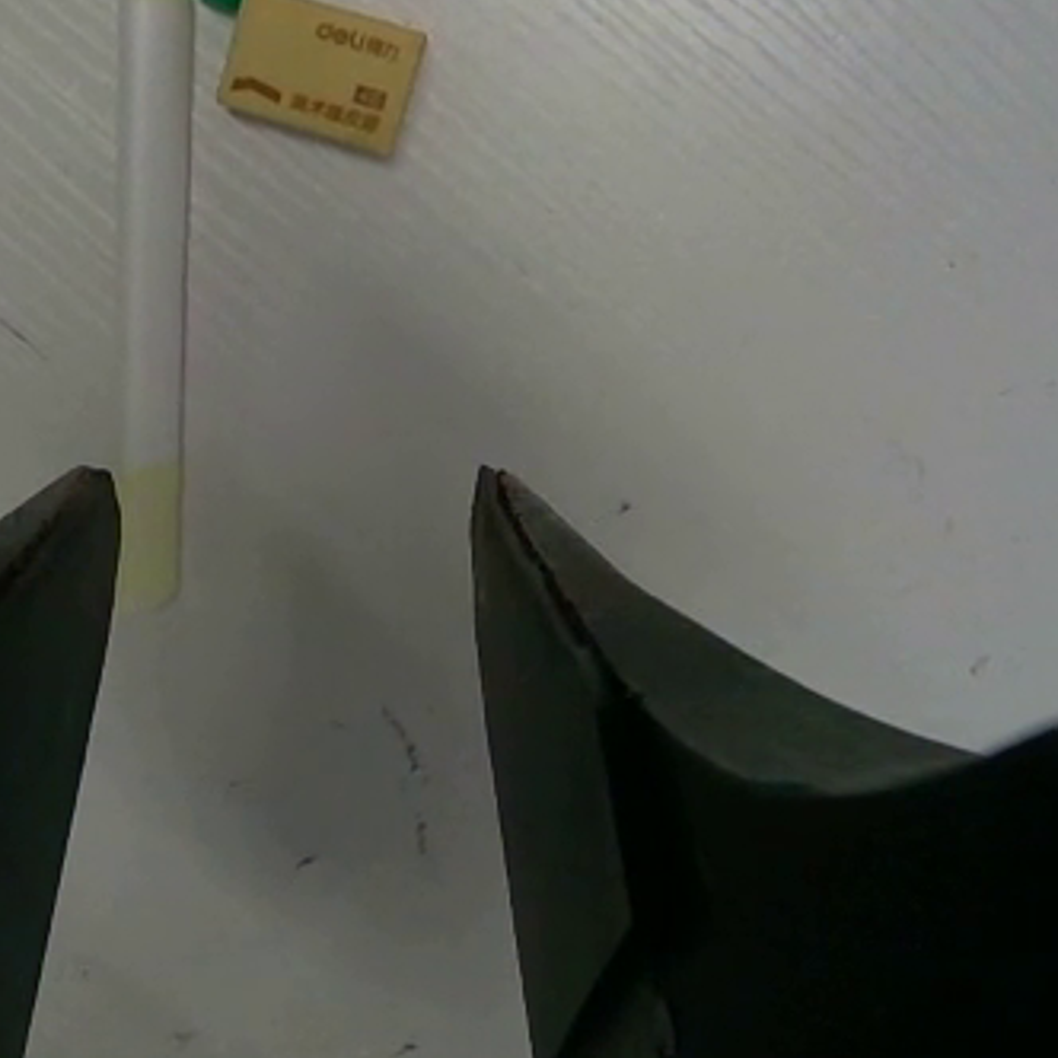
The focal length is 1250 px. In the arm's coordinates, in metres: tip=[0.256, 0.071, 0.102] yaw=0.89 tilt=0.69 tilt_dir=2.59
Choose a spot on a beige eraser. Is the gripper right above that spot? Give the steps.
Beige eraser: pixel (313, 68)
Going straight down, the gripper lands at: (363, 350)
Offset right in the picture ≈ -0.007 m
Offset up in the picture ≈ 0.052 m
Picture right, in the arm's axes = (cos(yaw), sin(yaw)) = (cos(0.89), sin(0.89)) = (0.629, 0.777)
Picture up, in the arm's axes = (-sin(yaw), cos(yaw)) = (-0.777, 0.629)
Move = offset right × picture right + offset up × picture up = -0.007 × (0.629, 0.777) + 0.052 × (-0.777, 0.629) = (-0.045, 0.027) m
New position = tip + move = (0.256, 0.071) + (-0.045, 0.027) = (0.211, 0.098) m
Distance to move = √((-0.045)² + 0.027²) = 0.052 m
Lined up (within 0.02 m)? 0.052 ≥ 0.02, so no
